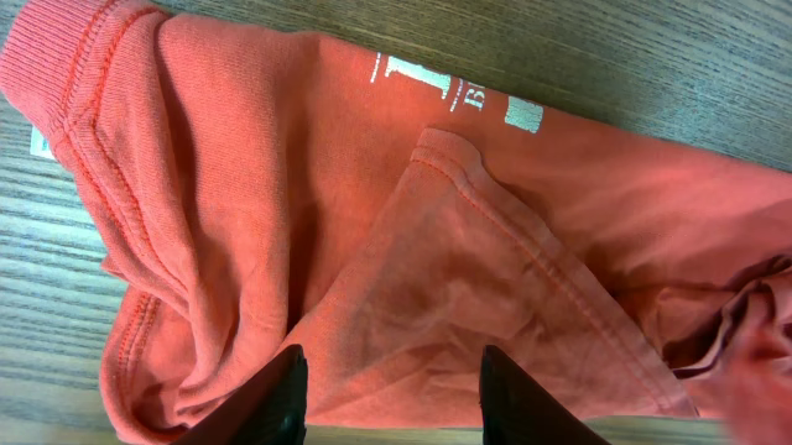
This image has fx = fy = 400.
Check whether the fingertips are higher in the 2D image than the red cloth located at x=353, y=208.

No.

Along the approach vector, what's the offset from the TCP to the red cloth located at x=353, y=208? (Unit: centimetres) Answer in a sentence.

Ignoring sideways offset, the red cloth located at x=353, y=208 is ahead of the fingertips along the gripper's axis by 6.8 centimetres.

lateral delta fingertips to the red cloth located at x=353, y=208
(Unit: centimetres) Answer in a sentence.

The horizontal offset in the image from the tool tip to the red cloth located at x=353, y=208 is 1.6 centimetres to the left.

